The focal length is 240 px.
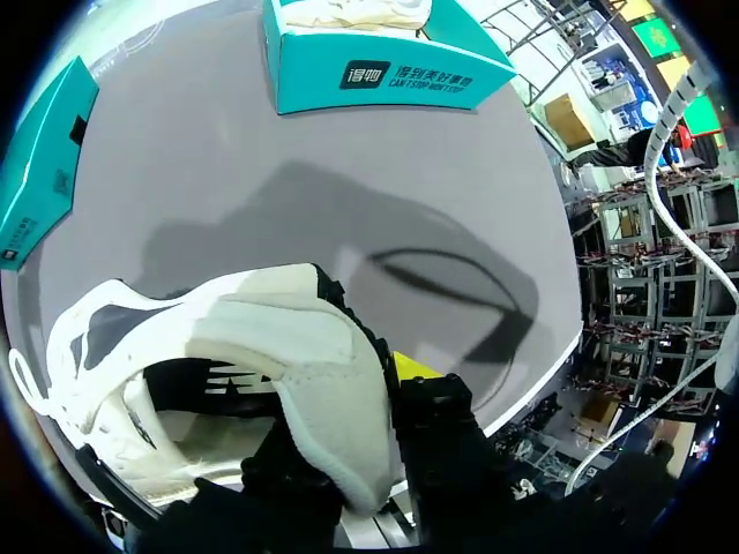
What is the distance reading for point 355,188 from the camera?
0.996ft

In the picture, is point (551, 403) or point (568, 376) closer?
point (551, 403)

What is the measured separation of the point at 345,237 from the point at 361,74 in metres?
0.213

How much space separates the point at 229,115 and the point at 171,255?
202mm

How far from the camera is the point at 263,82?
0.264 meters

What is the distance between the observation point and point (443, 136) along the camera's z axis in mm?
360

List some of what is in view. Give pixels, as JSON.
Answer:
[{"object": "heel collar", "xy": [336, 347]}]

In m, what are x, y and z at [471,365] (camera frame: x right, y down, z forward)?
(0.158, 0.163, 0.354)

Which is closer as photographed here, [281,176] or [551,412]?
[281,176]

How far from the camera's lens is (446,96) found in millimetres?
329

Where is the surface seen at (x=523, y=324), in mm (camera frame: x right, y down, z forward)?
(291, 116, 406)

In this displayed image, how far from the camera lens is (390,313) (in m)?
0.311

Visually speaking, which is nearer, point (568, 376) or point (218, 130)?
point (218, 130)

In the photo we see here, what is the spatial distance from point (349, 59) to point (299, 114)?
11.1 cm

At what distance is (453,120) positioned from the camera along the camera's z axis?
0.372m

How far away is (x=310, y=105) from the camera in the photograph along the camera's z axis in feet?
0.900

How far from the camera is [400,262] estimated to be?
319 millimetres

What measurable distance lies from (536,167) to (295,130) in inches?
20.67
